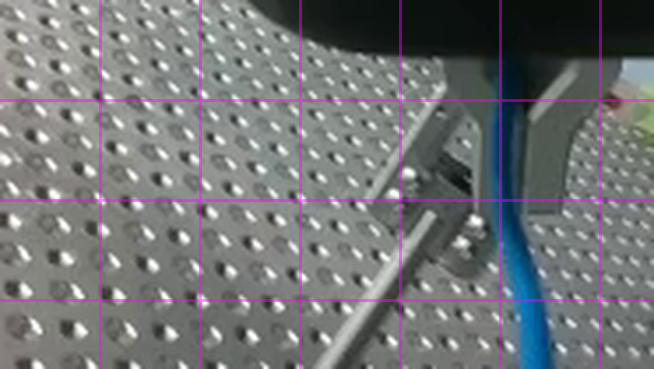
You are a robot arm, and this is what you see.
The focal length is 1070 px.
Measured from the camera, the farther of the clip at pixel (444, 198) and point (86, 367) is point (86, 367).
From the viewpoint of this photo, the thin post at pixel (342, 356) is 0.279 m away.
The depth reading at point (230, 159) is 0.426 m.
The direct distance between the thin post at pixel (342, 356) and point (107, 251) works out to 0.113 m.
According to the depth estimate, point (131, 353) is 0.332 m from the camera.
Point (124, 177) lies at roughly 0.394 m from the camera.
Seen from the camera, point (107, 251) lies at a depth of 0.360 m.
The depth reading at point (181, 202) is 0.394 m.
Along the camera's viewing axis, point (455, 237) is 0.249 m out.
